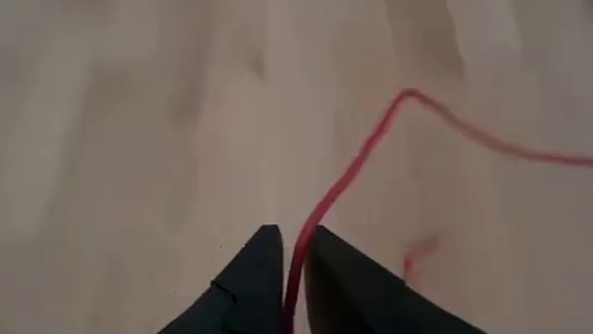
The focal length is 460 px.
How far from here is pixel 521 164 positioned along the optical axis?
0.900ft

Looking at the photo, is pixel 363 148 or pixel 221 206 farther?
pixel 363 148

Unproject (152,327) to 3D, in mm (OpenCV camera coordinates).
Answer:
(-72, 80, 223)

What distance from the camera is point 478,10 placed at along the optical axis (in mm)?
340

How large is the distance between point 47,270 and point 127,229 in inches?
1.86

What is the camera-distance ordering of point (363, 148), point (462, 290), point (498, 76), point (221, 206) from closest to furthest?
1. point (462, 290)
2. point (221, 206)
3. point (363, 148)
4. point (498, 76)

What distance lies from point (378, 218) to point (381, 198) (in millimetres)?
12

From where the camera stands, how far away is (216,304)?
0.216 feet

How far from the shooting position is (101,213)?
0.836ft

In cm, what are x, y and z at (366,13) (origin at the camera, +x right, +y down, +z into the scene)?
(4.9, -11.1, 33.9)

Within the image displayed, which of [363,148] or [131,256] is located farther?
[363,148]

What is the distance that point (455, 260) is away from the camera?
0.244m

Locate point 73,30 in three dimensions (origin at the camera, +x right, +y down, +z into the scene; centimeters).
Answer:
(-16.9, -10.3, 33.3)

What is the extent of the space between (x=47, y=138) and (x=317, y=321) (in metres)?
0.255

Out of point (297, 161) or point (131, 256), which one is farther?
point (297, 161)

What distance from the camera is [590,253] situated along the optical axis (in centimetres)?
24.7

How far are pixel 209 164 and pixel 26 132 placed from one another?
126mm

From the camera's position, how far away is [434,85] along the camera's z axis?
0.304 meters

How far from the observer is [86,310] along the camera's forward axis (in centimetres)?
22.7

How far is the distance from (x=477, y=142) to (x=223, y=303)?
24.7 centimetres

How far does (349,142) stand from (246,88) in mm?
77

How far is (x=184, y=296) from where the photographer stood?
0.760 feet

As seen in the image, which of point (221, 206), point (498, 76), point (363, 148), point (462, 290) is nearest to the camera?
point (462, 290)
